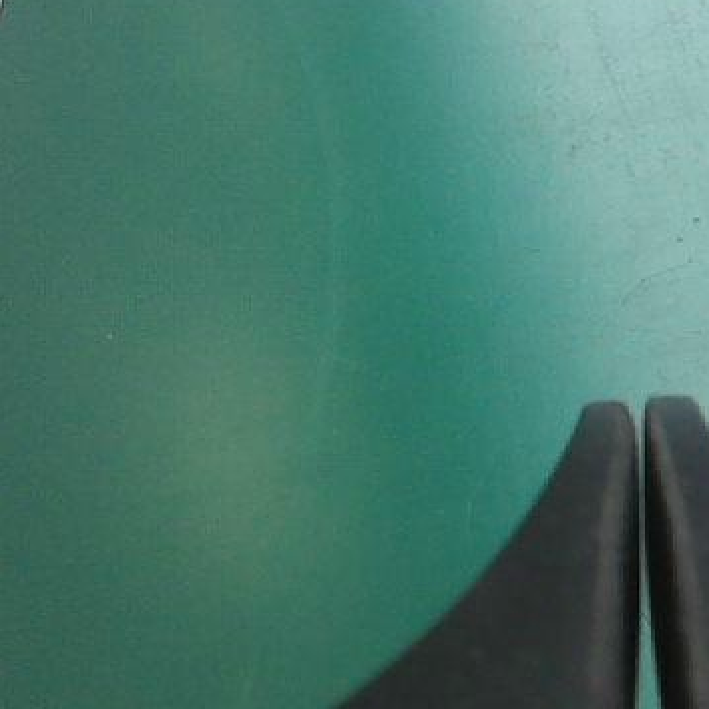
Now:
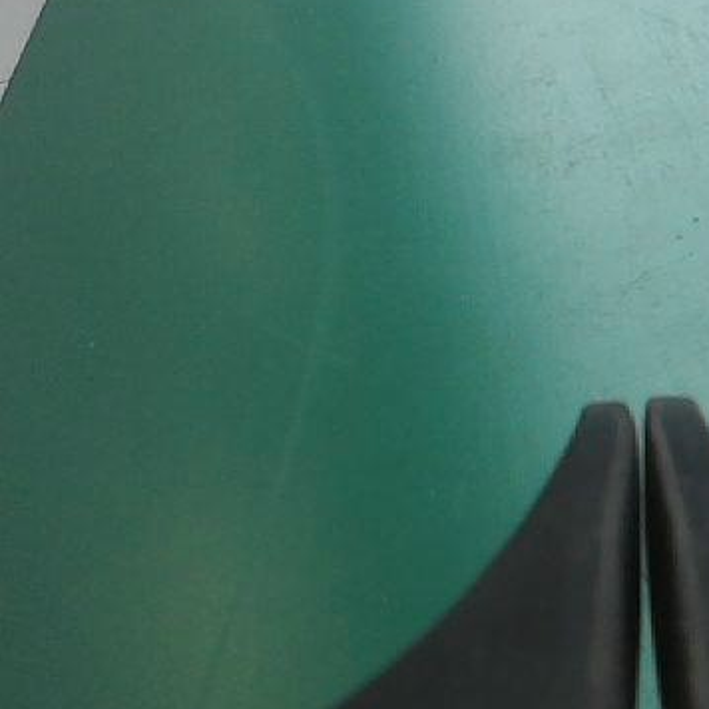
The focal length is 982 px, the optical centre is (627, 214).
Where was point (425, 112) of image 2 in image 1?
[424, 77]
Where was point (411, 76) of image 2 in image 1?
[408, 31]
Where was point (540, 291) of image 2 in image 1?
[543, 296]
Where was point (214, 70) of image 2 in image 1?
[205, 13]
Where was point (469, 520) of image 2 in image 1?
[478, 541]
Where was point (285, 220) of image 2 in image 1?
[289, 200]
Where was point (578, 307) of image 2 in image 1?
[580, 316]
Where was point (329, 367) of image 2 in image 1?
[340, 371]
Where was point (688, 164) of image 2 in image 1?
[690, 154]
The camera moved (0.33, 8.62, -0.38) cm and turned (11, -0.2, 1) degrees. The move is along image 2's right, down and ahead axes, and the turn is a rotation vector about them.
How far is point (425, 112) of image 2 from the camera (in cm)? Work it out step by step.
Match in image 1: (424, 77)
Lens distortion: small
Corrected for the turn = (424, 77) rotated by (-11, 0.2, -1) degrees = (428, 270)
Shift in y = 270 - 112 = 158 px
Pixels from centre = 270 - 214 = 56 px
Depth = (focal length * move down - pixels from centre * move ahead) / shift = (982 * 8.62 - 56 * (-0.38)) / 158 = (8464.84 - (-21.28)) / 158 = 8486.12 / 158 = 53.7 cm
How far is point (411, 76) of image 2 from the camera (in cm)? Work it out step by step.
Match in image 1: (408, 31)
Lens distortion: small
Corrected for the turn = (408, 31) rotated by (-11, 0.2, -1) degrees = (414, 225)
Shift in y = 225 - 76 = 149 px
Pixels from centre = 225 - 214 = 11 px
Depth = (focal length * move down - pixels from centre * move ahead) / shift = (982 * 8.62 - 11 * (-0.38)) / 149 = (8464.84 - (-4.18)) / 149 = 8469.02 / 149 = 56.8 cm
